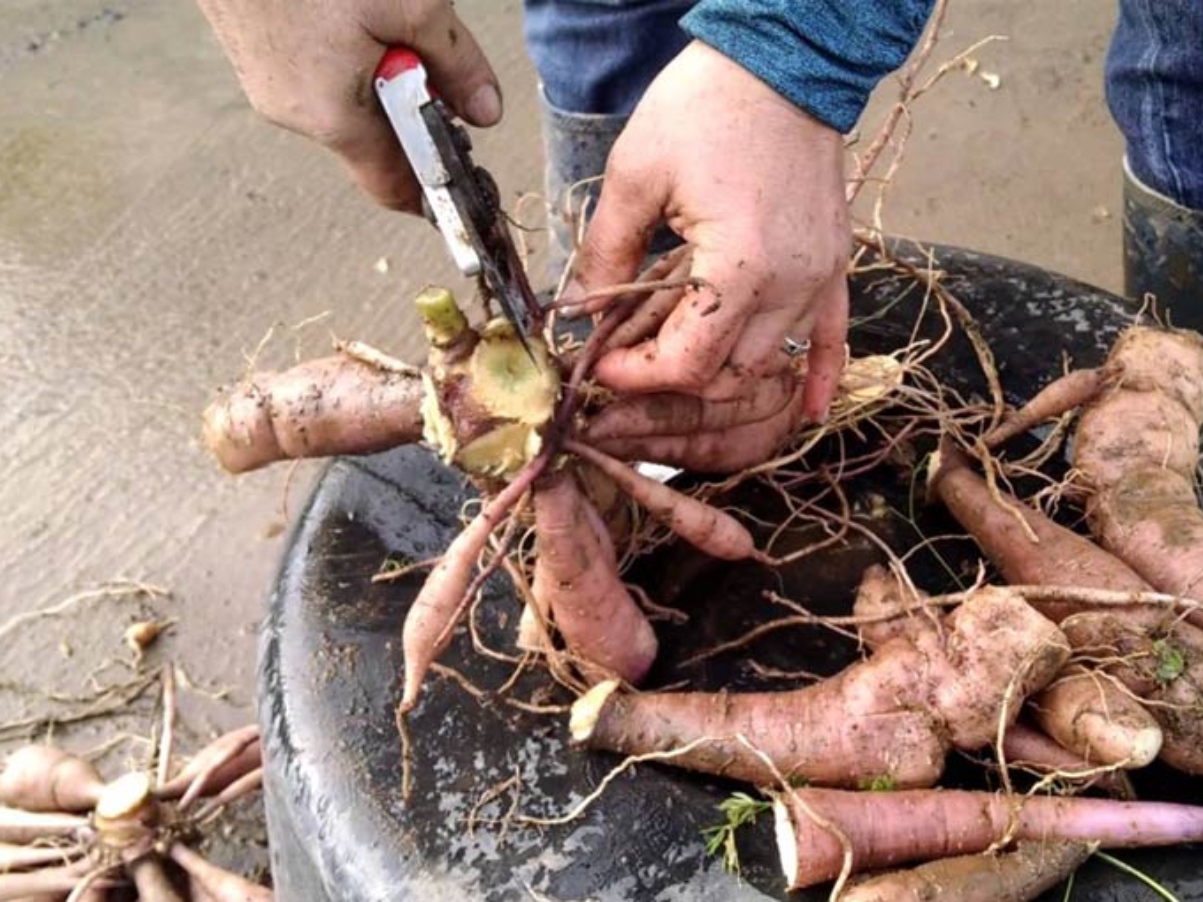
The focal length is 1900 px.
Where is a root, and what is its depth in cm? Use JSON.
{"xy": [69, 603], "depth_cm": 130.5}
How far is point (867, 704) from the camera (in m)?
0.80
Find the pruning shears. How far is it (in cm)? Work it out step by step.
Location: (453, 184)
Edge pixels: (386, 53), (528, 347)
Apparent size = √((528 - 386)² + (347 - 53)²) = 326 px
True size ≈ 13.4 cm
Depth = focal length · true size / apparent size = 1900 · 13.4 / 326 = 78.1 cm
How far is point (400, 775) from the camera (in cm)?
80.6
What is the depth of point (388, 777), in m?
0.81
